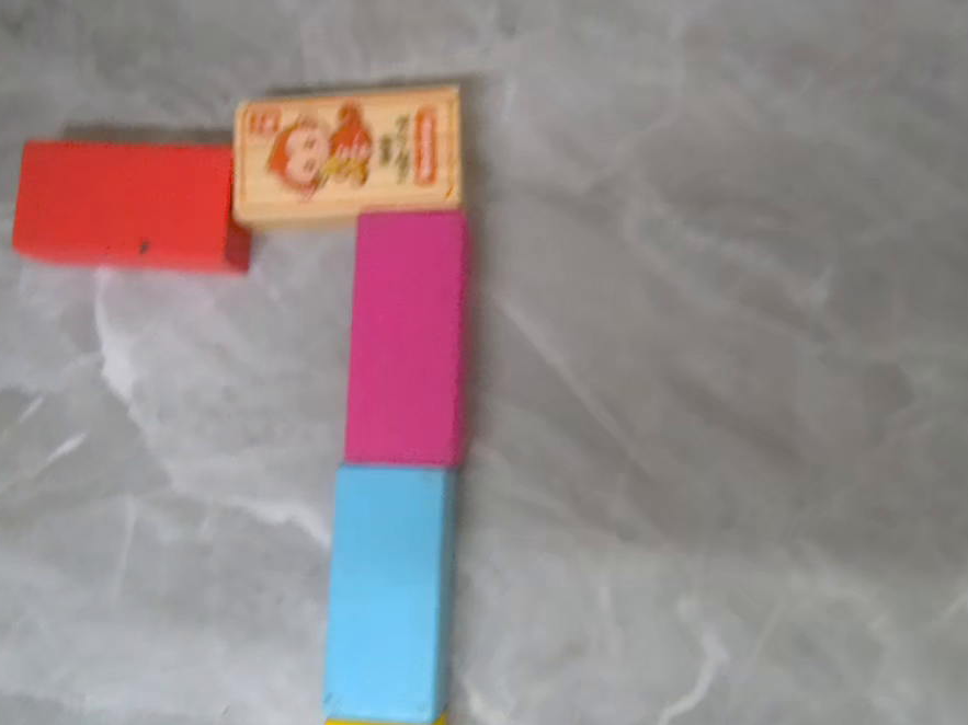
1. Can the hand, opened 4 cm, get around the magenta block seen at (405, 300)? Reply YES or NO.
YES
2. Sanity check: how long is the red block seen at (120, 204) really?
It's 6.0 cm long.
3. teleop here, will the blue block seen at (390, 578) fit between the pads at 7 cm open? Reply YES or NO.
YES
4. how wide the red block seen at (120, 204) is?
I'd estimate 3.1 cm.
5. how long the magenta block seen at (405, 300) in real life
It measures roughly 5.9 cm.
